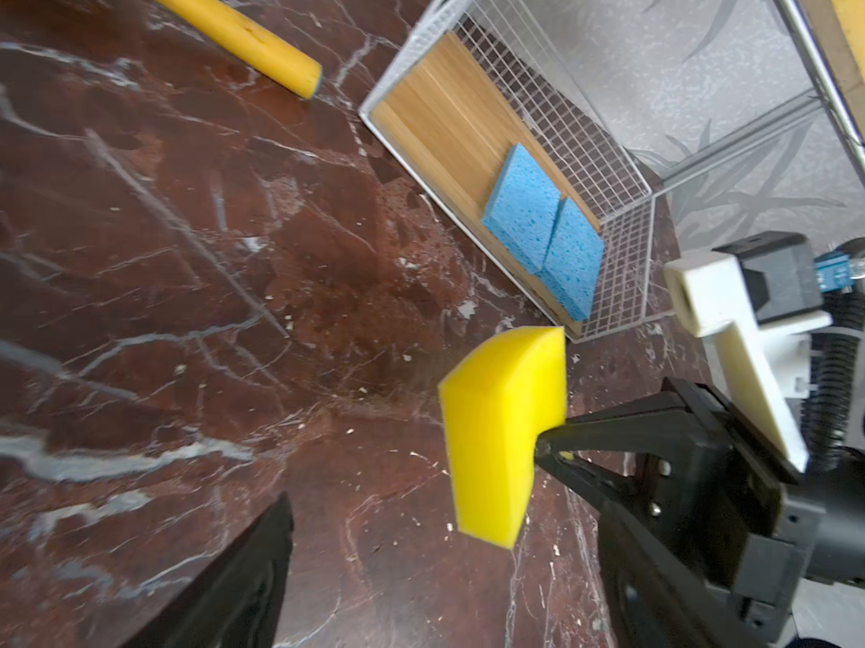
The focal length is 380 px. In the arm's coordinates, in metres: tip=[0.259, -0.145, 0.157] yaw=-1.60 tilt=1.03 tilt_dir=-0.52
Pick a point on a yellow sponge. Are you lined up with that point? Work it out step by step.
Yellow sponge: at (504, 391)
Spot straight below the gripper: (265, 502)
Offset right in the image: about 0.052 m
Offset up in the image: about 0.042 m
Image right, in the arm's axes = (cos(yaw), sin(yaw)) = (cos(-1.60), sin(-1.60)) = (-0.029, -1.000)
Image up, in the arm's axes = (-sin(yaw), cos(yaw)) = (1.000, -0.029)
Move = offset right * image right + offset up * image up = 0.052 * (-0.029, -1.000) + 0.042 * (1.000, -0.029) = (0.040, -0.053) m
New position = tip + move = (0.259, -0.145) + (0.040, -0.053) = (0.299, -0.198) m
Length of the move = sqrt(0.040^2 + (-0.053)^2) = 0.066 m
Lined up (within 0.02 m)? 0.066 >= 0.02, so no
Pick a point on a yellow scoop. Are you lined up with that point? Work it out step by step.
Yellow scoop: at (219, 21)
Spot straight below the gripper: (265, 502)
Offset right in the image: about -0.077 m
Offset up in the image: about 0.254 m
Image right, in the arm's axes = (cos(yaw), sin(yaw)) = (cos(-1.60), sin(-1.60)) = (-0.029, -1.000)
Image up, in the arm's axes = (-sin(yaw), cos(yaw)) = (1.000, -0.029)
Move = offset right * image right + offset up * image up = -0.077 * (-0.029, -1.000) + 0.254 * (1.000, -0.029) = (0.256, 0.070) m
New position = tip + move = (0.259, -0.145) + (0.256, 0.070) = (0.515, -0.075) m
Length of the move = sqrt(0.256^2 + 0.070^2) = 0.265 m
Lined up (within 0.02 m)? 0.265 >= 0.02, so no
